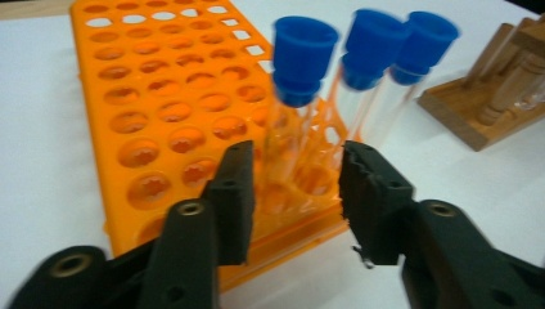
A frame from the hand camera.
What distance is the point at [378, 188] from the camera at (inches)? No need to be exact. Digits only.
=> 3
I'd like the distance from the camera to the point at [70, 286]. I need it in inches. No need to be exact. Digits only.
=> 2
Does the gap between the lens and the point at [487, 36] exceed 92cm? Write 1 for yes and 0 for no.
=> 0
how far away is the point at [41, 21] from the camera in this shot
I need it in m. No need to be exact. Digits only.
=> 0.28
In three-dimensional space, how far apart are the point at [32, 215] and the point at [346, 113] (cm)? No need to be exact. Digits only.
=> 18
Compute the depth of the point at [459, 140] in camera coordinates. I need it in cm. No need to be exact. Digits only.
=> 23
